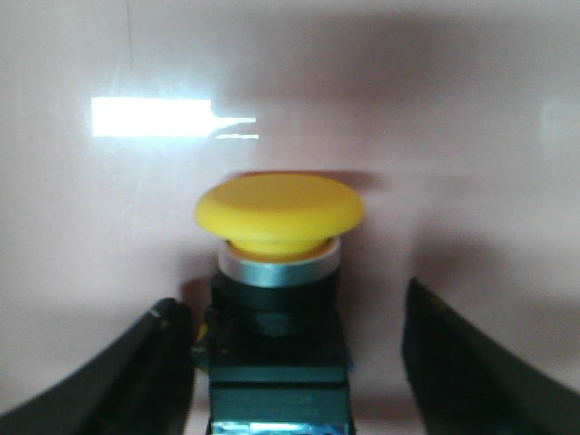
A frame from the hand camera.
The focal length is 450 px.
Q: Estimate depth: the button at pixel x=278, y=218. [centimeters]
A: 9.1
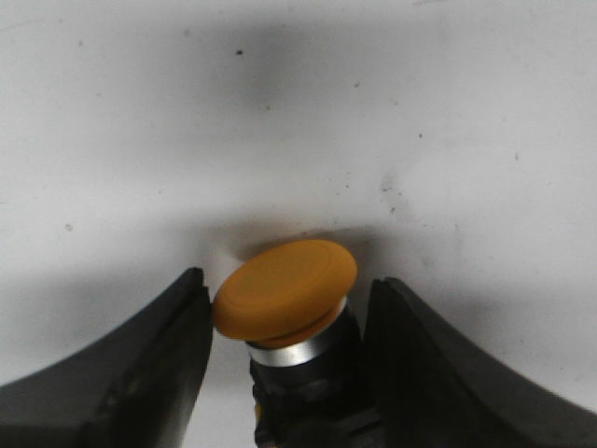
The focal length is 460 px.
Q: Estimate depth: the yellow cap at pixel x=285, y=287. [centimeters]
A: 11.3
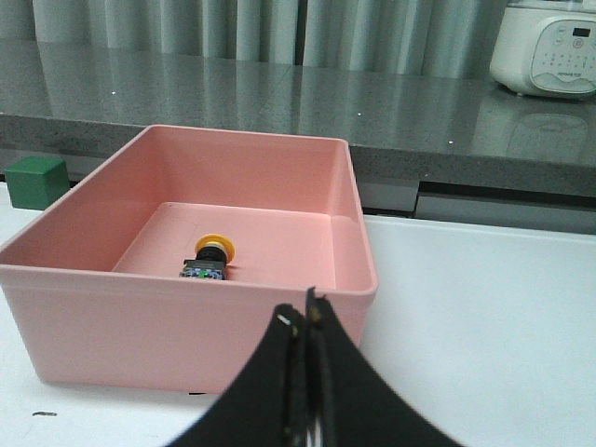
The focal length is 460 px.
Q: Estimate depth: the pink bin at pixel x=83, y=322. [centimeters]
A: 29.1
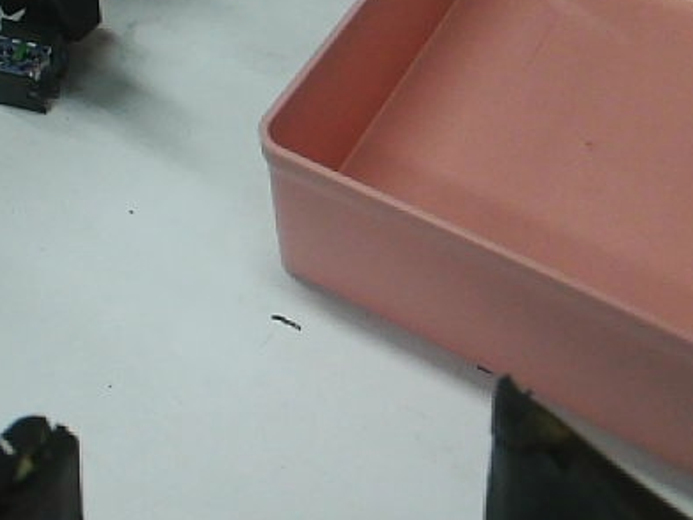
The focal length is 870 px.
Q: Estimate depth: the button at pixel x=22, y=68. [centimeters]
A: 45.0
